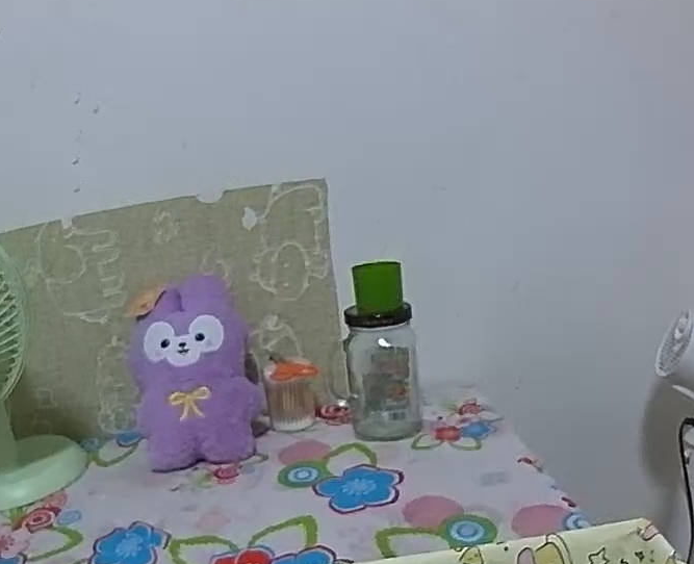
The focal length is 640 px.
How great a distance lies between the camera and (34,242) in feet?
2.399

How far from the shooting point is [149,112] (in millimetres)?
727

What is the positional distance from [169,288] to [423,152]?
34.6cm

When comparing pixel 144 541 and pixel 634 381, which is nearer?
pixel 144 541

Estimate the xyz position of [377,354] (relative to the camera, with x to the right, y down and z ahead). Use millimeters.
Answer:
(31, 74, 659)

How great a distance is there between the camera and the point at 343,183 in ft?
2.526

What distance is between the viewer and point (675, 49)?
2.588 ft

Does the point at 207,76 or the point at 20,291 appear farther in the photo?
the point at 207,76

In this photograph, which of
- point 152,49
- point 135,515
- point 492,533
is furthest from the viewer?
point 152,49

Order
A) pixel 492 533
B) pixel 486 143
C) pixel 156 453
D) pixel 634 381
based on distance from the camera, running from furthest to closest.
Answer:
pixel 634 381, pixel 486 143, pixel 156 453, pixel 492 533

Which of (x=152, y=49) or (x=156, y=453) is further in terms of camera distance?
(x=152, y=49)

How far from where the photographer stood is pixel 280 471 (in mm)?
623

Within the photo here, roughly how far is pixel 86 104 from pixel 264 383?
40.2 centimetres

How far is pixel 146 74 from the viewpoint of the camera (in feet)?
2.359

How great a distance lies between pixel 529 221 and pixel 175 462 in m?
0.521

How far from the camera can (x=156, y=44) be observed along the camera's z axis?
0.715 meters

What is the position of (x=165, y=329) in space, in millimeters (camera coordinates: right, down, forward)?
(-201, 49, 696)

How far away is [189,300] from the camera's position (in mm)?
729

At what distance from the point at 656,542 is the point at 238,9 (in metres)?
0.697

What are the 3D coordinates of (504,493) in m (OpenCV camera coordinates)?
(0.141, 0.183, 0.534)

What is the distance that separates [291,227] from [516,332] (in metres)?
0.320

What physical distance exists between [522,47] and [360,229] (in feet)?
1.051

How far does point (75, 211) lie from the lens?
73.3 cm
